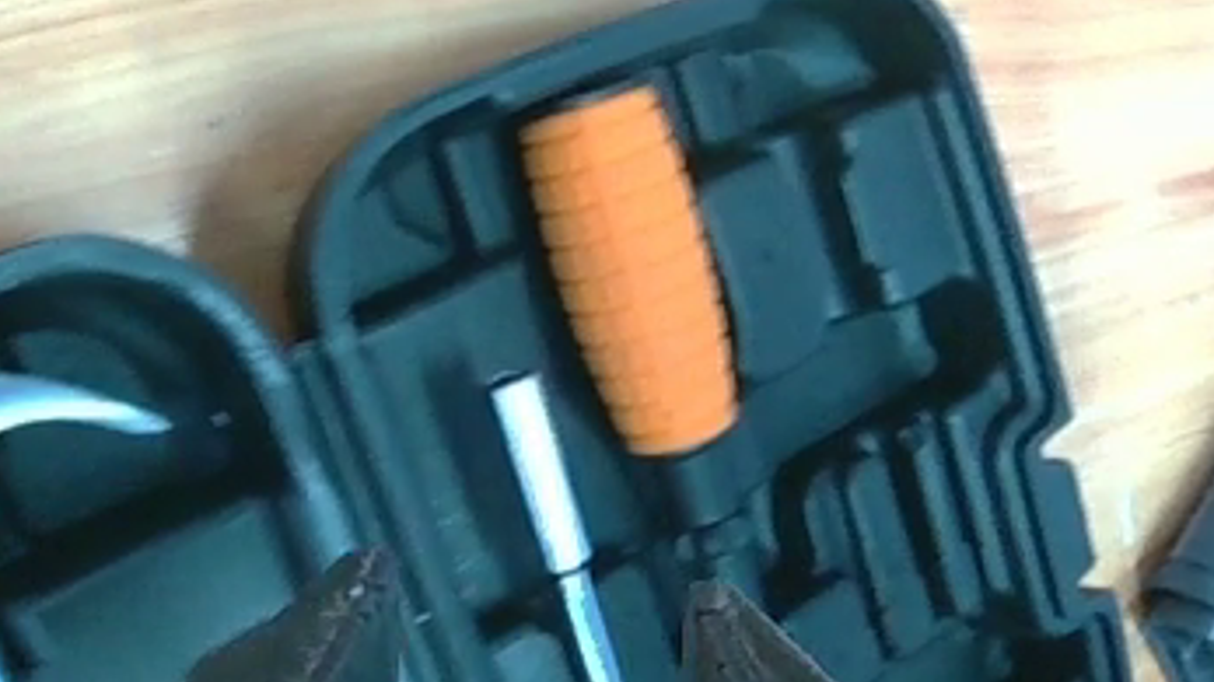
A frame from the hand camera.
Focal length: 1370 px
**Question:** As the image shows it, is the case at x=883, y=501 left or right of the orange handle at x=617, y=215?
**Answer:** right

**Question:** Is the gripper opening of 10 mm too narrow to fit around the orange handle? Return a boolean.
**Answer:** True

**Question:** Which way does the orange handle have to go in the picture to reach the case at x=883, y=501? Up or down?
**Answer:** down

